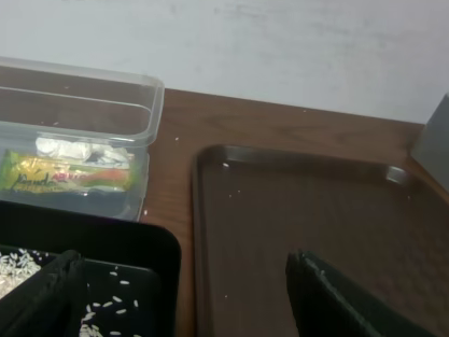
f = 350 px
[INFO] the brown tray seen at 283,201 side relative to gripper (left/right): Right.
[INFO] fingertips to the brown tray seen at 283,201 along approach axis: 0.25 meters.
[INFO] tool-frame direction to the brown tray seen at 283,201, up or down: Down.
